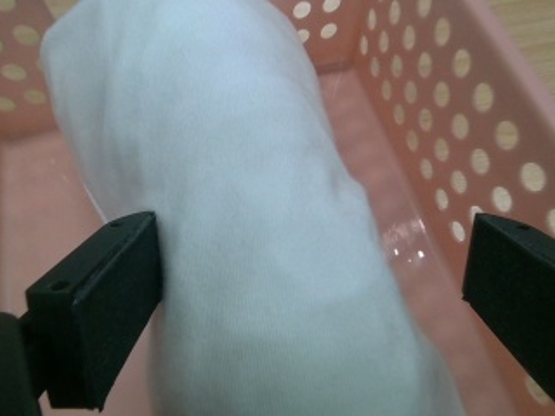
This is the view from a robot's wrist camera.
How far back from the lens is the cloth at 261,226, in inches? Approximately 3.3 inches
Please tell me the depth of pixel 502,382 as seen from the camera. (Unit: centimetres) Approximately 14.5 centimetres
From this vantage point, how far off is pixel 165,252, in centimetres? Approximately 8.3 centimetres
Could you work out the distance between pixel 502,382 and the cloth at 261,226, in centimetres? Approximately 12.7 centimetres
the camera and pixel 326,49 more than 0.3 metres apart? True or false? False
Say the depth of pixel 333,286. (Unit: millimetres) Approximately 79 millimetres
